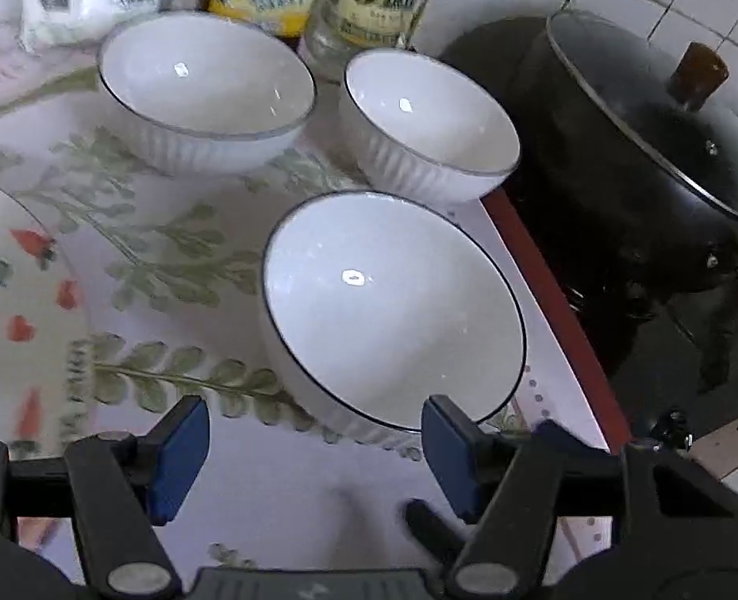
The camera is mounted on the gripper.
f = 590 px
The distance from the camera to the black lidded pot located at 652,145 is 0.35 m.
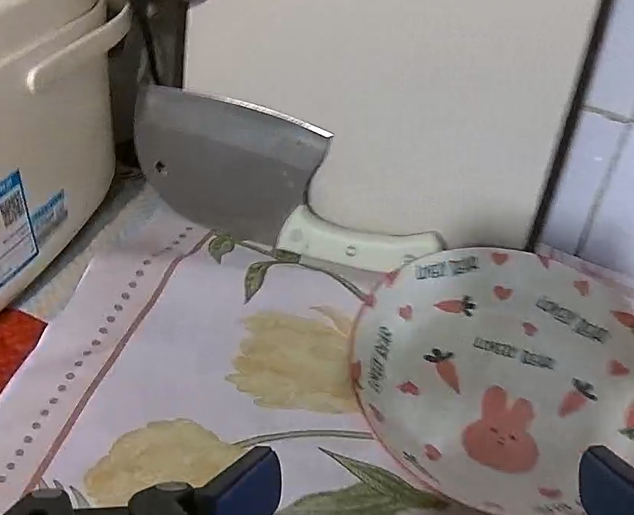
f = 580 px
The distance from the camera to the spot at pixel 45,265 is 0.38 m.
